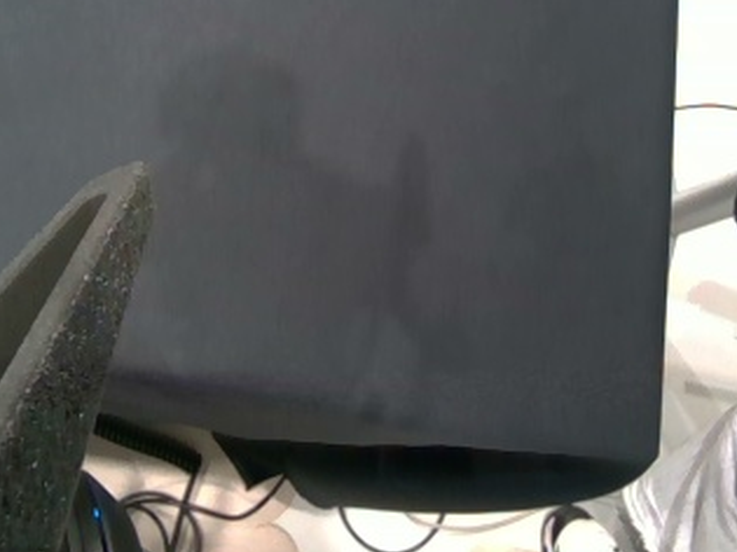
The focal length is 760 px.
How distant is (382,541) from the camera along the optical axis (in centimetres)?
104.4

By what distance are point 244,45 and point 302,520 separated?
0.798 meters

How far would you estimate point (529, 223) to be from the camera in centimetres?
37.4

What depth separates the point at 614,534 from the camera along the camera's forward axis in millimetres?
1072

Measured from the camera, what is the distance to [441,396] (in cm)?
35.0

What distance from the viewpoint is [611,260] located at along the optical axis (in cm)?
38.3

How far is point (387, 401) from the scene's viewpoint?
0.343 m

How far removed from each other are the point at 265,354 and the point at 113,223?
228mm

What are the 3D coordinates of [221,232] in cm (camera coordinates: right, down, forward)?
(-6.4, -1.9, 33.3)

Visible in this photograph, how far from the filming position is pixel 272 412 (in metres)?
0.340

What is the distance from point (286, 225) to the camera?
0.341m

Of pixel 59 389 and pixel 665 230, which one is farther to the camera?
pixel 665 230

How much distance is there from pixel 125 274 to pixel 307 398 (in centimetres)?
22.7

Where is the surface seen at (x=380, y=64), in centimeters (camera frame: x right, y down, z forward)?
(0.6, -10.4, 36.6)

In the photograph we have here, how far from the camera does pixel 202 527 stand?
987 millimetres

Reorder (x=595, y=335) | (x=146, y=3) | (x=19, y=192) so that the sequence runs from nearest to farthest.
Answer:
(x=19, y=192), (x=146, y=3), (x=595, y=335)

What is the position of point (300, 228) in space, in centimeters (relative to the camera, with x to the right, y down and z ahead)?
(-3.1, -2.2, 34.3)

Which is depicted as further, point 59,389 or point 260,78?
point 260,78

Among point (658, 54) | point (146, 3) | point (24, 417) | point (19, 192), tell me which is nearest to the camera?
point (24, 417)

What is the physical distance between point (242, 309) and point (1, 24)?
0.528ft

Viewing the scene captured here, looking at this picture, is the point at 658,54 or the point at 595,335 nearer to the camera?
the point at 595,335

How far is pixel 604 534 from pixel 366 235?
87.3 cm
